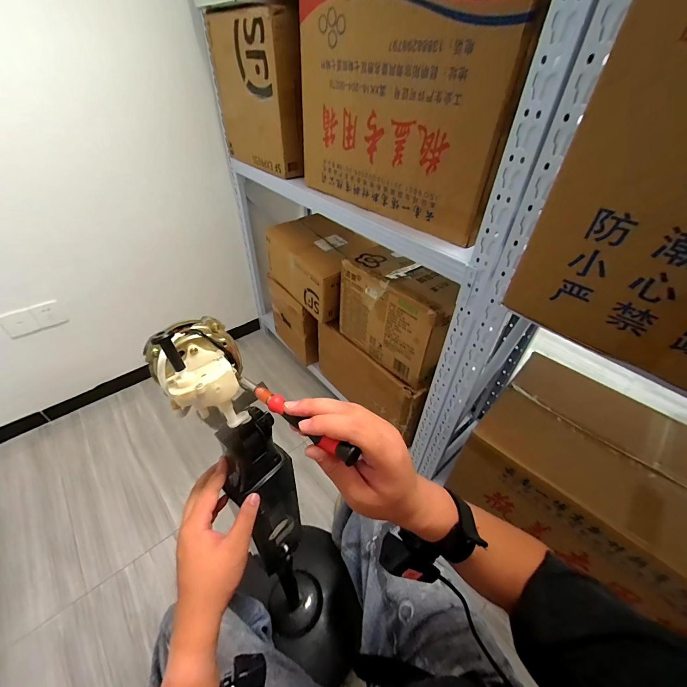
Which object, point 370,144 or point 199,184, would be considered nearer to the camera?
point 370,144

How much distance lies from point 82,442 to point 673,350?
1.809m

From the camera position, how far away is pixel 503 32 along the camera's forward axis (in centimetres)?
50.3

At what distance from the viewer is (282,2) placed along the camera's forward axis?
785mm

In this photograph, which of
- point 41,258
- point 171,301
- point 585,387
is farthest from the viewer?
point 171,301

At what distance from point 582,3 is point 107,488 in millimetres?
1703

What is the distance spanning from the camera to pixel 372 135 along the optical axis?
2.450 feet

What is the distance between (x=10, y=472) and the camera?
1.237m

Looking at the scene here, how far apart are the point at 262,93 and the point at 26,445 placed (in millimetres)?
1604

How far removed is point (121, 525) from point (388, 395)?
102.5 cm

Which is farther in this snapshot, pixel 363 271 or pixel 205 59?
pixel 205 59

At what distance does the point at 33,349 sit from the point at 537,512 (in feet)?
6.360

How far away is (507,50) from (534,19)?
45 mm

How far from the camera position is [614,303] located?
1.401 ft

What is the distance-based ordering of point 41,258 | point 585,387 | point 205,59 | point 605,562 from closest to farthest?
point 605,562, point 585,387, point 205,59, point 41,258

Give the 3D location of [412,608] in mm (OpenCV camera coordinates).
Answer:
(110, 423, 513)

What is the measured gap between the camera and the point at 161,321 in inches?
67.81

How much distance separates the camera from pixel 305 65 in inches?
32.06

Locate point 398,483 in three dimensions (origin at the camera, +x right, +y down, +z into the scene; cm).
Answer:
(4.4, 11.2, 25.7)

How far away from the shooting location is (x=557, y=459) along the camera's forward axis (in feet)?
2.454

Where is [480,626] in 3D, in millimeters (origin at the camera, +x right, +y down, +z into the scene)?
(218, 452, 513)

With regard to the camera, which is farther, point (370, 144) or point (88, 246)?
point (88, 246)

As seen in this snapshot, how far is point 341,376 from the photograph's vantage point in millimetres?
1296
